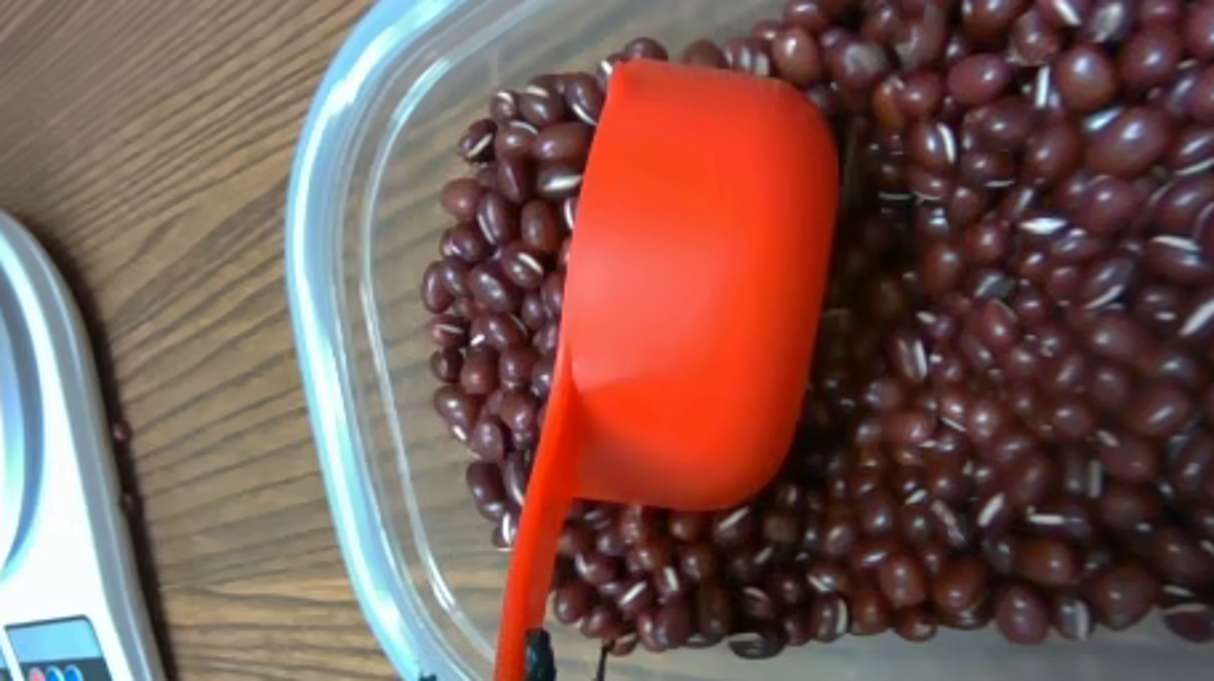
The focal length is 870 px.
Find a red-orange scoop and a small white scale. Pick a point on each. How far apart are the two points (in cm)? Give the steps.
Red-orange scoop: pixel (696, 275), depth ≈ 9.8 cm
Small white scale: pixel (27, 599), depth ≈ 30.8 cm
Difference in the image plane ≈ 21.5 cm
Depth difference = 30.8 − 9.8 = 21.0 cm
Distance = √(difference in the image plane² + depth difference²) = √(21.5² + 21.0²) = 30.1 cm
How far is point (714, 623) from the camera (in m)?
0.13
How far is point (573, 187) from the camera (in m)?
0.12
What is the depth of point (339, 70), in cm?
12.4
